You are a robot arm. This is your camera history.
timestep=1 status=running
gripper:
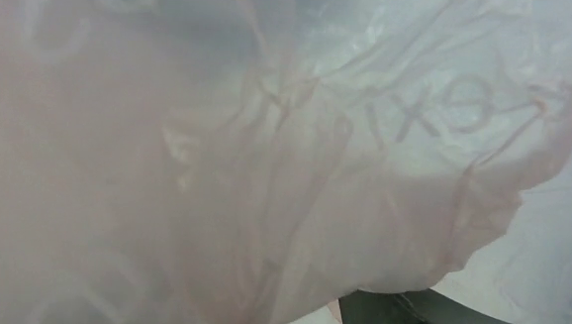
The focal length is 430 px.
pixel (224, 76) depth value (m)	0.239
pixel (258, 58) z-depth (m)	0.240
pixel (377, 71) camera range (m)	0.252
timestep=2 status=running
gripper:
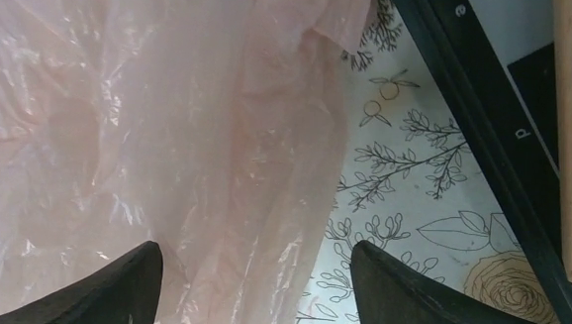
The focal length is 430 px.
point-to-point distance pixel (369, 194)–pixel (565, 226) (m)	0.077
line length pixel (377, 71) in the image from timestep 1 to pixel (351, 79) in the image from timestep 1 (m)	0.016
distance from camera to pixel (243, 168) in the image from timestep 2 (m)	0.187
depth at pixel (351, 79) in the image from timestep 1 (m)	0.249
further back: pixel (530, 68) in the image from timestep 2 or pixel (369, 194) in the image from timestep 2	pixel (369, 194) in the image from timestep 2
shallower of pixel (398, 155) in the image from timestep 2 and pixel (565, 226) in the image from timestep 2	pixel (565, 226) in the image from timestep 2
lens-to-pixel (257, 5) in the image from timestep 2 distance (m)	0.165
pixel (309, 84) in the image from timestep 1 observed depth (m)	0.243
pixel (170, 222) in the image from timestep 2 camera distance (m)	0.199
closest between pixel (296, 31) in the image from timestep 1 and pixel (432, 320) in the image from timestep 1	pixel (432, 320) in the image from timestep 1
